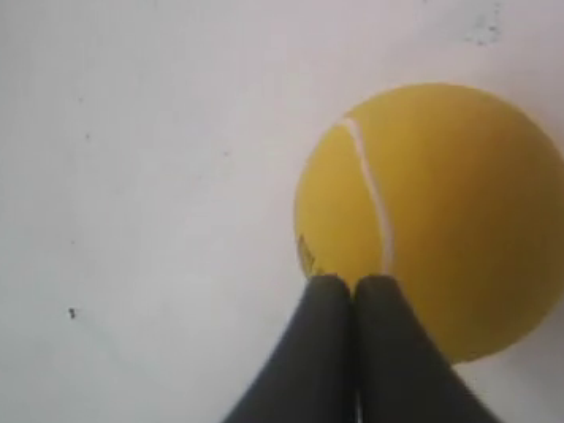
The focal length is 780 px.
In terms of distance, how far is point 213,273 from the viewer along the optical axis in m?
0.24

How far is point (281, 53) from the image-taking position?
0.738 ft

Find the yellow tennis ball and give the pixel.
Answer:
(449, 217)

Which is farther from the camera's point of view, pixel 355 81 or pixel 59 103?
pixel 59 103

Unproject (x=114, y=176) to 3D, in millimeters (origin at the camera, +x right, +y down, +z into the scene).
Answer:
(-54, -11, 258)

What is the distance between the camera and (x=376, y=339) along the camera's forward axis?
10.2 centimetres

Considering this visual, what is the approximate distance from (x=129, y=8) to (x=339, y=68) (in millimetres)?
81

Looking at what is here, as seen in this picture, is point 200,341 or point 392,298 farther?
point 200,341

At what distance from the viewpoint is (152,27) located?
249 mm

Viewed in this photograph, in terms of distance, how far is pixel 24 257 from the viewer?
10.97 inches

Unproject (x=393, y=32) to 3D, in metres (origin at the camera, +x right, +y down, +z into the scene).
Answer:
(0.030, -0.048, 0.207)

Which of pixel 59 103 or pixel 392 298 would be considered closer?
pixel 392 298

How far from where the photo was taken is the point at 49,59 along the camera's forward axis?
0.27 metres

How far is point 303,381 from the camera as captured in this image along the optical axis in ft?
0.30

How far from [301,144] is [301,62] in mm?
24

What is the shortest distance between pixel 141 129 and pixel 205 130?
0.03m

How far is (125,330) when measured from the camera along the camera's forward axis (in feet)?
0.84
